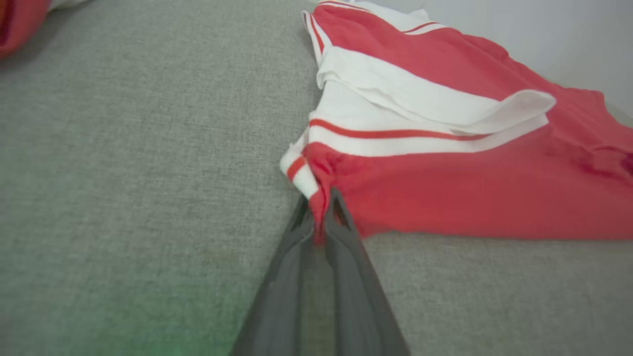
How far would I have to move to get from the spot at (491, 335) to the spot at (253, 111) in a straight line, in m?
0.152
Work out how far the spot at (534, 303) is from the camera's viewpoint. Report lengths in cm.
11.0
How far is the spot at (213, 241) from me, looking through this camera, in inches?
3.5
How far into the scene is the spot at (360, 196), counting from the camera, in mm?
109
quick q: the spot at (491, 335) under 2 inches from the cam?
No.
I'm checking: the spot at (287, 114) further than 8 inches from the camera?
No.
